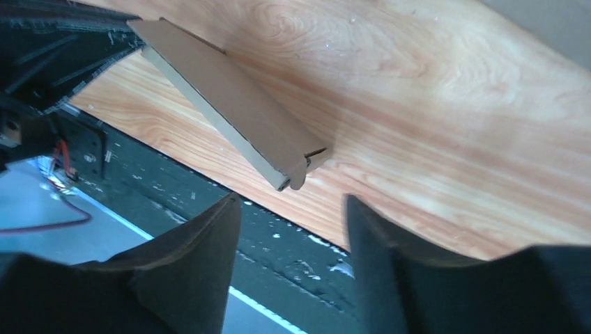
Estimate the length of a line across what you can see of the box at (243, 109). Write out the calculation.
Real span ≈ 13.3 cm
Edges: (153, 21), (308, 172)
Apparent span = √((308 - 153)² + (172 - 21)²) = 216 px
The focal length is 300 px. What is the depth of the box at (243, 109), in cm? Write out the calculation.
Distance from the camera = focal length × real span / apparent span = 300 × 13.3 / 216 = 18.5 cm
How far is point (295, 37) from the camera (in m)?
0.235
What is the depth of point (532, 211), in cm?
20.5
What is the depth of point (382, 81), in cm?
21.9
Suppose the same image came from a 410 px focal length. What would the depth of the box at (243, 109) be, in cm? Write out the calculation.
Distance from the camera = focal length × real span / apparent span = 410 × 13.3 / 216 = 25.2 cm
